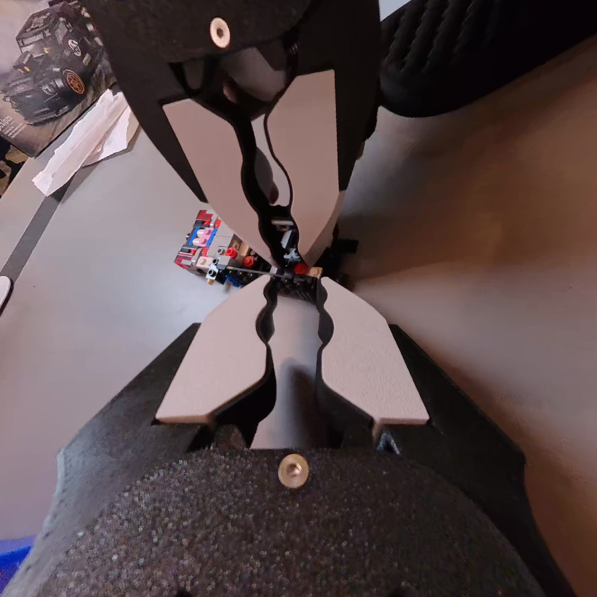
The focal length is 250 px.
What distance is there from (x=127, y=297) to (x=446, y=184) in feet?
0.862

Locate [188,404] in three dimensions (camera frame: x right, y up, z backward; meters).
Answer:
(-0.028, -0.027, -0.065)

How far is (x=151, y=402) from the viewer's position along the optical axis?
0.065m

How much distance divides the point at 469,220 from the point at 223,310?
0.481ft

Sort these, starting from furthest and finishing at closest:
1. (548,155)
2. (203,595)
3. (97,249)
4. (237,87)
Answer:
(97,249), (548,155), (237,87), (203,595)

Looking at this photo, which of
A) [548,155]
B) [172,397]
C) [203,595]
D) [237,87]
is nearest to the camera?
[203,595]

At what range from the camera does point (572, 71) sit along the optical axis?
15.9cm

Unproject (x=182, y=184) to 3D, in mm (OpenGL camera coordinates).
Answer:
(-119, 117, -258)

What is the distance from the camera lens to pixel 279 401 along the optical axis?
144mm

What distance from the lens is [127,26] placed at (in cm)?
7.8

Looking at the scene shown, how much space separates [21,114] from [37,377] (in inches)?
17.64

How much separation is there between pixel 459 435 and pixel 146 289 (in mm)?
235

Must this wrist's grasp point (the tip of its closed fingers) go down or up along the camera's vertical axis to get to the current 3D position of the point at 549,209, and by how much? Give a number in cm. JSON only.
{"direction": "up", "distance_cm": 3.8}

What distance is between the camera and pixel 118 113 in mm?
342

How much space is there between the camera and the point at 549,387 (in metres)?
0.108

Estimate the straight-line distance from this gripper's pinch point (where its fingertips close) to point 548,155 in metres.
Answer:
0.163

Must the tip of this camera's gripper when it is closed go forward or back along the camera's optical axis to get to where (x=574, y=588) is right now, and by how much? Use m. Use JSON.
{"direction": "back", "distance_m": 0.057}

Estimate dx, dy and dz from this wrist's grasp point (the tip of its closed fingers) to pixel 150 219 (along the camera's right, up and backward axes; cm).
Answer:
(-14.9, 7.1, -11.0)

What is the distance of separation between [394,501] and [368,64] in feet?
0.379

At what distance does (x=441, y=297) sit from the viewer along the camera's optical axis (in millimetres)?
136

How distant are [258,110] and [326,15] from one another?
5.5 cm

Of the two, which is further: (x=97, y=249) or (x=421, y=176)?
(x=97, y=249)

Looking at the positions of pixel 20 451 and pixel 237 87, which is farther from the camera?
pixel 20 451

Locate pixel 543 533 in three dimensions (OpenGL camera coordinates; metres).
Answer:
(0.091, -0.087, -0.093)

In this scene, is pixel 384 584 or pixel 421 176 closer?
pixel 384 584

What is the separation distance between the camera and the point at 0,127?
15.28 inches

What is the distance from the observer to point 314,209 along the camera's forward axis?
4.63 inches
